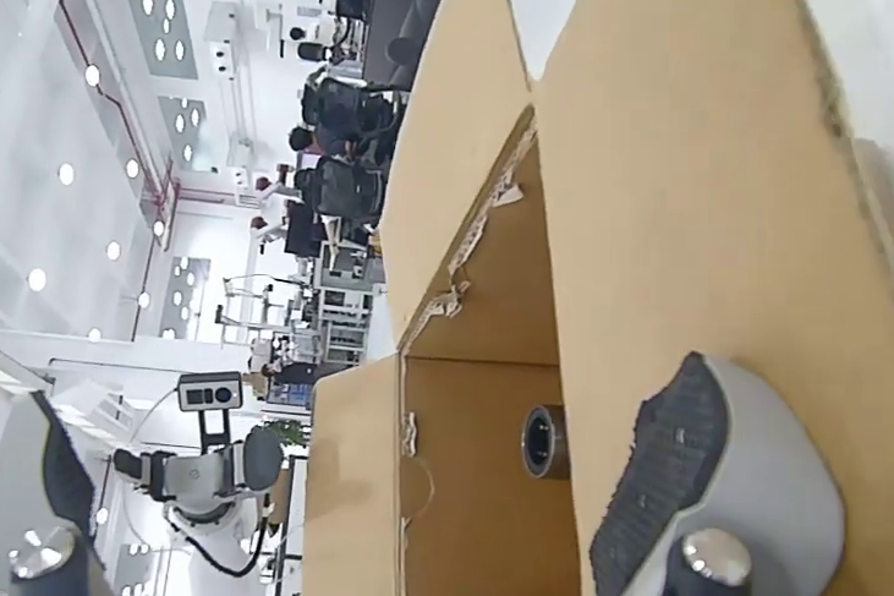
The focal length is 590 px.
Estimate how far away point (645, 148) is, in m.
0.142
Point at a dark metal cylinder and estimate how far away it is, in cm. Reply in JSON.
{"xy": [543, 441], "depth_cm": 42.8}
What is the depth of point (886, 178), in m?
0.234
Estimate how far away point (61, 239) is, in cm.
583.9
